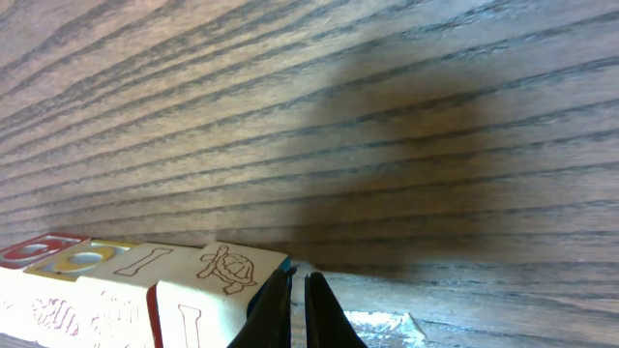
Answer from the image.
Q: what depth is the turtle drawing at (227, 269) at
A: Close to 0.099 metres.
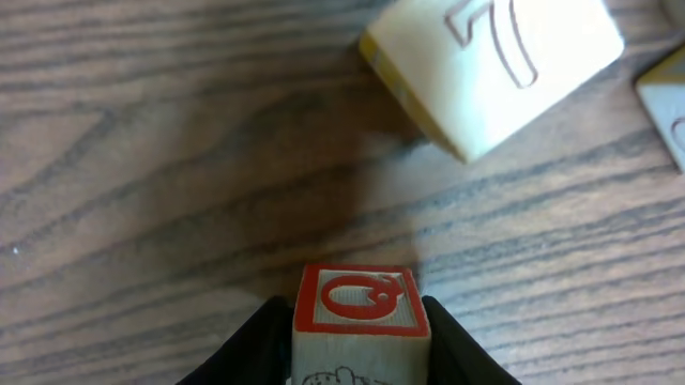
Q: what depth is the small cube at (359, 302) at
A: Close to 0.081 metres.
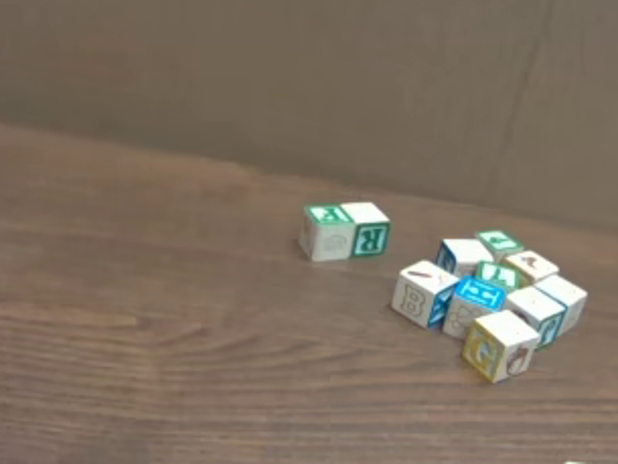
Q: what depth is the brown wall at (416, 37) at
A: Close to 0.572 metres.
